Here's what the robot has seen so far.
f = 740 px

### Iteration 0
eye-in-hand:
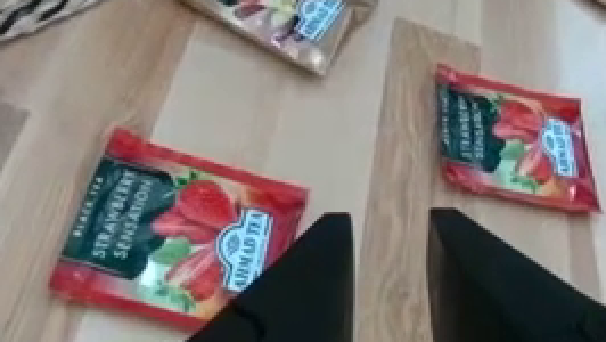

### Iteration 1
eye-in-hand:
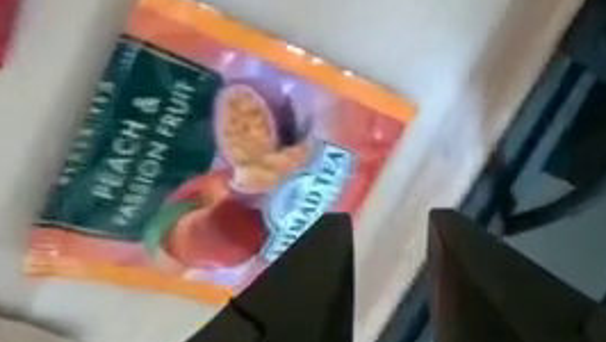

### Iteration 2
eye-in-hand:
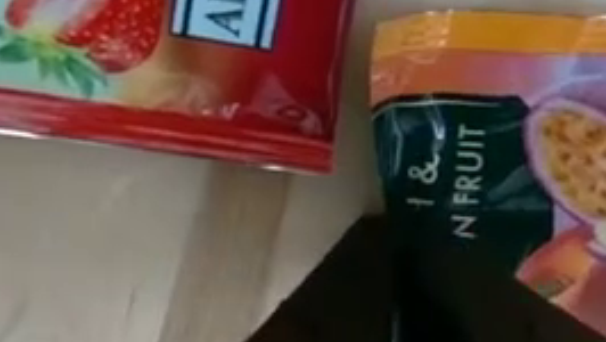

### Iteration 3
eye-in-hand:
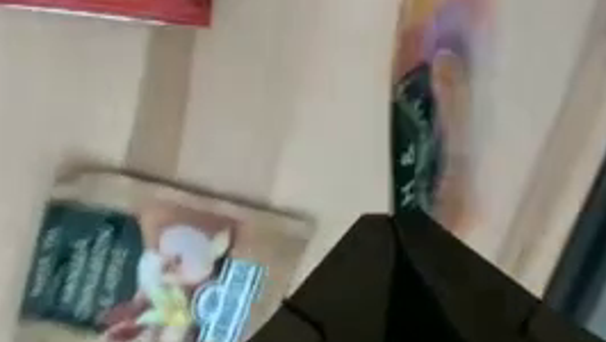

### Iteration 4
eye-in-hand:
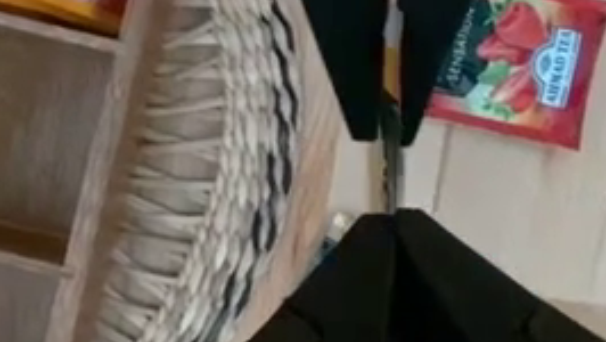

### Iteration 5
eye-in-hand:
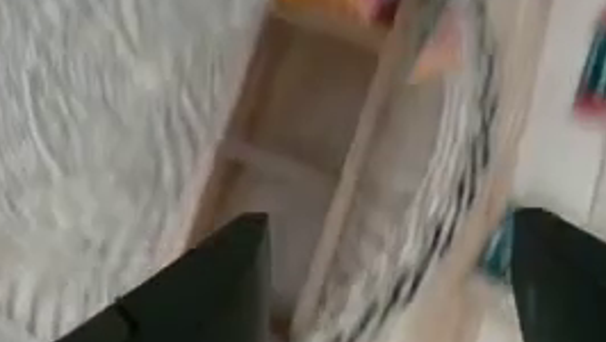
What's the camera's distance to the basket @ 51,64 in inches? 17.1 in.
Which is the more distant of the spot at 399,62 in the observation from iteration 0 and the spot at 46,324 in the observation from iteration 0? The spot at 399,62 in the observation from iteration 0.
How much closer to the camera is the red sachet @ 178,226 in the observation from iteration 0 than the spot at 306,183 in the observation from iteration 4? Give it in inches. 1.8 in.
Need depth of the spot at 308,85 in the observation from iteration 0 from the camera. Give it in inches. 12.4 in.
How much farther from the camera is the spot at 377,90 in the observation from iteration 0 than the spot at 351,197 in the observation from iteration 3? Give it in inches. 4.0 in.
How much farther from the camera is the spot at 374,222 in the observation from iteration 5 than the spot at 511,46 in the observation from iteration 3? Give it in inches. 8.0 in.
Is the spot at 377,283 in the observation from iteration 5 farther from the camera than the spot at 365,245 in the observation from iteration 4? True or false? True.
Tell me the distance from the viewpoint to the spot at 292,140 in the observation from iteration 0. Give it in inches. 11.8 in.
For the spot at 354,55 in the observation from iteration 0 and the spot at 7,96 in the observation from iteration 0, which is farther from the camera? The spot at 354,55 in the observation from iteration 0.
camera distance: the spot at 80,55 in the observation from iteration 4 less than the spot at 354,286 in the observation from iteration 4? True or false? False.
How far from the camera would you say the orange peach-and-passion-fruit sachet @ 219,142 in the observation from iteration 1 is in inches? 6.5 in.
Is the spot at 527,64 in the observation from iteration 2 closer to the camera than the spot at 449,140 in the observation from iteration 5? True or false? True.
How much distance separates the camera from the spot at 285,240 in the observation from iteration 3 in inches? 9.0 in.
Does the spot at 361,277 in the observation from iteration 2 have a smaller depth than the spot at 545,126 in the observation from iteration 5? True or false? True.
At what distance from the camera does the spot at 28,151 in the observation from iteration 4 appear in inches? 11.4 in.
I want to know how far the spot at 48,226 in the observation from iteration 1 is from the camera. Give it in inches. 6.2 in.
